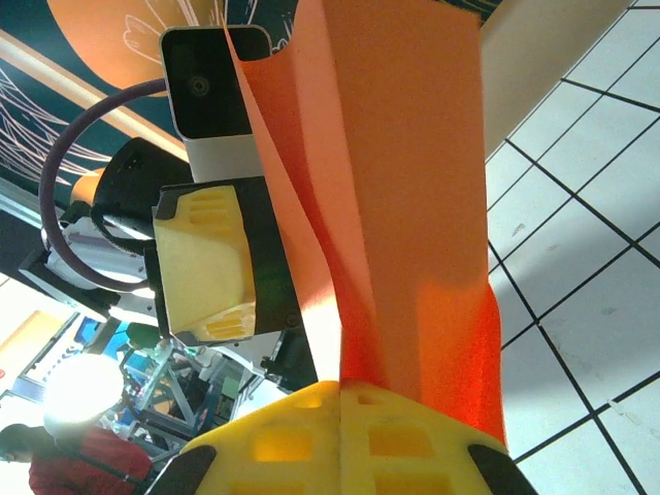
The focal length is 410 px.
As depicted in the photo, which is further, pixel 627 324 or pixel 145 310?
pixel 145 310

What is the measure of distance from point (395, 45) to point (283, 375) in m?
0.425

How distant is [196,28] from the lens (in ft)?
0.513

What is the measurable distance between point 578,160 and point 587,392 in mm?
256

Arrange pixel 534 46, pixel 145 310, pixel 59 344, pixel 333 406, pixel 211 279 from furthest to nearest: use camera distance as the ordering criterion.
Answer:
pixel 59 344
pixel 534 46
pixel 145 310
pixel 211 279
pixel 333 406

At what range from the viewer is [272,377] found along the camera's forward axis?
0.471 m

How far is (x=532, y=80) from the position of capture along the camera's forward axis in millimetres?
613

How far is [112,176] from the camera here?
229 mm

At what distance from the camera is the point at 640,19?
46.8cm

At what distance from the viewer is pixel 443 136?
0.099m

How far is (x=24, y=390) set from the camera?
3004mm

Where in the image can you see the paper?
[413,207]

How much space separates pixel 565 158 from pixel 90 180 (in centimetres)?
77.2

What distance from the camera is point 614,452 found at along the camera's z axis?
0.262 meters

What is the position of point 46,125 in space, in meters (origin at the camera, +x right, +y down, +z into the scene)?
(-0.502, -0.225, 0.715)

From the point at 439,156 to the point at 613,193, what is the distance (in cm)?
36.0

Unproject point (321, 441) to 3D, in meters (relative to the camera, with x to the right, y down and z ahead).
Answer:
(-0.001, 0.030, 0.065)

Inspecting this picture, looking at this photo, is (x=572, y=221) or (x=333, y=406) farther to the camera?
(x=572, y=221)
